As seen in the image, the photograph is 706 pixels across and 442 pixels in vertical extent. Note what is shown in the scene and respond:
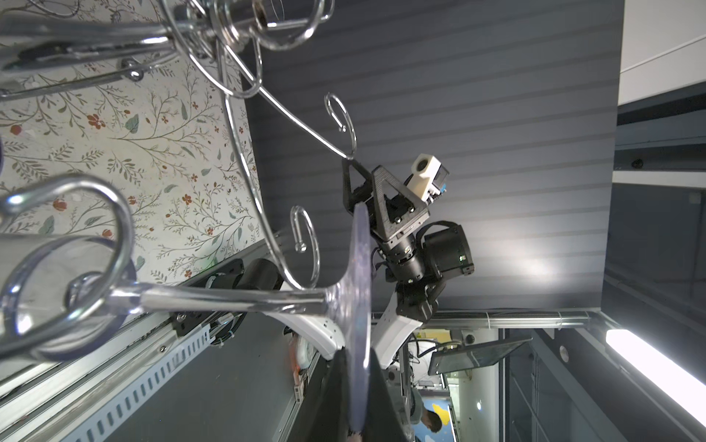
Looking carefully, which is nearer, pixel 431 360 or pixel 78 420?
pixel 78 420

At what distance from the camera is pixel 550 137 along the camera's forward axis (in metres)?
0.63

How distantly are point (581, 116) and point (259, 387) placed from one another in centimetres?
103.8

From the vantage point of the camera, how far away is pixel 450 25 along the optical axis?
0.62 meters

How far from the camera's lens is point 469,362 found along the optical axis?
63.8 cm

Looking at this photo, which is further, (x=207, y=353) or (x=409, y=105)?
(x=409, y=105)

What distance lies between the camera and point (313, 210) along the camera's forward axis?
775 mm

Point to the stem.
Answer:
(229, 298)

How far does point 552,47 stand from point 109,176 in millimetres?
918

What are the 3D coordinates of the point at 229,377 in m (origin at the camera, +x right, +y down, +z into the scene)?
(-0.275, 0.324, 0.547)

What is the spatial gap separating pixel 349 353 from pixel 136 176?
46.9cm

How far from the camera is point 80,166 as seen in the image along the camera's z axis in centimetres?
31.4

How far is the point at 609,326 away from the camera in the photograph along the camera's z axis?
2.074 ft

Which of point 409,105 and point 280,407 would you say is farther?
point 280,407

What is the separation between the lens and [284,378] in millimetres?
776

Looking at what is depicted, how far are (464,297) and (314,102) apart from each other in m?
0.70

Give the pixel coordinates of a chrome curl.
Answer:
(124, 230)

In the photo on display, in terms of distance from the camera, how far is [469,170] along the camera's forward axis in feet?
2.22

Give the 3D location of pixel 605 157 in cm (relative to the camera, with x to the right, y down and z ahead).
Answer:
(63.1, -14.9, 61.8)
